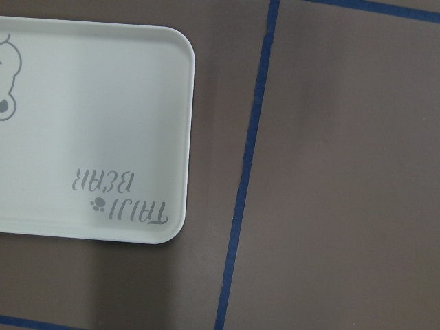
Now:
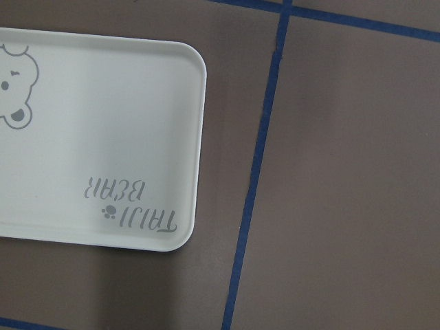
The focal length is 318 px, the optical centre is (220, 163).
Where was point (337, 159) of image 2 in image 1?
[332, 147]
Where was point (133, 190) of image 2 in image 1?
[122, 181]
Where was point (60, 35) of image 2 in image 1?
[42, 22]
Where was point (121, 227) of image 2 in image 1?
[111, 219]
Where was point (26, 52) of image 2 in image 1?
[8, 40]
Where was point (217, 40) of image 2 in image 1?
[206, 25]
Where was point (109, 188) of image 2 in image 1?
[97, 180]
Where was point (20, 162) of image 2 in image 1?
[6, 155]
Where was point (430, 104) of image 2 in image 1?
[427, 88]
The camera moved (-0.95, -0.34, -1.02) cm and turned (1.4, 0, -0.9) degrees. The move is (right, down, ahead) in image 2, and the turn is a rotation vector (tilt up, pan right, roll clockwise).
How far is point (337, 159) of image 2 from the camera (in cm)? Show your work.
In image 1: (332, 147)
Lens distortion: small
Without the rotation = (332, 147) rotated by (-1.4, 0, 0.9) degrees = (332, 157)
Disparity in x = 332 − 337 = -5 px, too small to triangulate
Depth ≈ 34.9 cm
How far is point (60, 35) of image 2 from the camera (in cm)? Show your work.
In image 1: (42, 22)
Lens distortion: small
Without the rotation = (42, 22) rotated by (-1.4, 0, 0.9) degrees = (46, 28)
Disparity in x = 46 − 60 = -14 px
Pixels from centre = 46 − 220 = -174 px
Depth = (focal length × move right − pixels from centre × move ahead) / disparity = (318 × (-0.95) − (-174) × (-1.02)) / (-14) = (-302.1 − 177.48) / (-14) = -479.58 / (-14) = 34.3 cm
